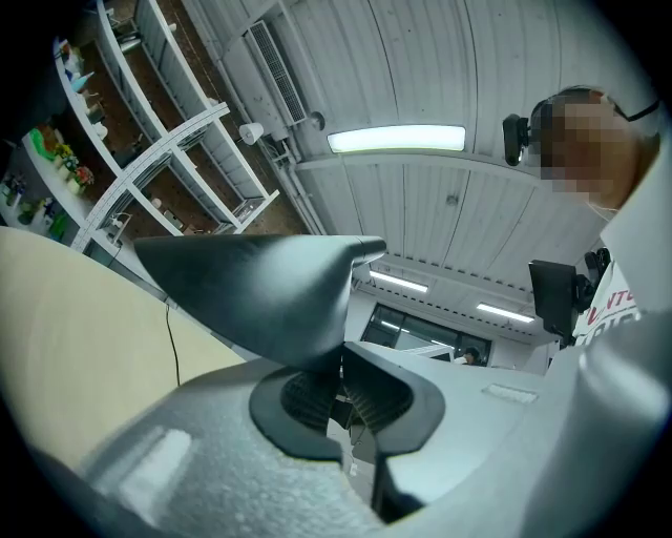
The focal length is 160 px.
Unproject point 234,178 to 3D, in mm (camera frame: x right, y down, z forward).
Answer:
(-1130, -986, 1443)

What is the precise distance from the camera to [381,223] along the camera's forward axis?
2.433 meters

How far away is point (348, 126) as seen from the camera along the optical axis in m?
1.396

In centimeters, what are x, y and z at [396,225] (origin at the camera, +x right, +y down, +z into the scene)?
(91.1, -63.7, 229.6)

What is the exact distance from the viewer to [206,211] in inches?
56.84

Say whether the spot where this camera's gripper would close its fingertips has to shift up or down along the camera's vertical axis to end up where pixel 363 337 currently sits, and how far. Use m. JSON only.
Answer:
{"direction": "down", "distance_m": 1.958}

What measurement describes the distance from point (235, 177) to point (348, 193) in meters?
1.528

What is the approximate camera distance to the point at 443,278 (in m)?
2.392

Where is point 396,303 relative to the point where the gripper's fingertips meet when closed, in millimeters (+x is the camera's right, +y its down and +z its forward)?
(1700, 985, 4210)

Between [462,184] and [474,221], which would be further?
[474,221]

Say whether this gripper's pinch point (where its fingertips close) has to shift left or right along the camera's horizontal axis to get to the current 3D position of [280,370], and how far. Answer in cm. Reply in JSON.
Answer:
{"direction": "left", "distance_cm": 3.3}

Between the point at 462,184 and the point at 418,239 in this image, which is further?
the point at 418,239

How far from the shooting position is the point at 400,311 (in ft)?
14.291

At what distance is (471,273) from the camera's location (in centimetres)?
216.0

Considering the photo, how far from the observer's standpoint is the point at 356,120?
129.7 centimetres

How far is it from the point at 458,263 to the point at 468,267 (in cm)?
19.1

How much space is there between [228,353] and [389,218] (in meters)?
2.390

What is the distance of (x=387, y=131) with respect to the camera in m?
1.013

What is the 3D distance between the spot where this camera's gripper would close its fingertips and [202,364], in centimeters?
59.4

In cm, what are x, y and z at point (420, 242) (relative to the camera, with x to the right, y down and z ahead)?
(131.2, -38.9, 230.0)

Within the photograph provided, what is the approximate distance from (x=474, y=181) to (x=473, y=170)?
11.6cm

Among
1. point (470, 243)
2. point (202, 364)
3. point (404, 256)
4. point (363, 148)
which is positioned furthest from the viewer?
point (404, 256)

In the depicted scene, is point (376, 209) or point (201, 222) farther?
point (376, 209)

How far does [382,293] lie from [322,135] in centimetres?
410.0

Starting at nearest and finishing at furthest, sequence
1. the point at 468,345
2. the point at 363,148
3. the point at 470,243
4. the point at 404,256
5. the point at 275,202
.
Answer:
1. the point at 363,148
2. the point at 470,243
3. the point at 275,202
4. the point at 404,256
5. the point at 468,345

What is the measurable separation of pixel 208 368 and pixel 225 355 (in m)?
0.146

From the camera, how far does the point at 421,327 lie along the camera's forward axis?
393.2 centimetres
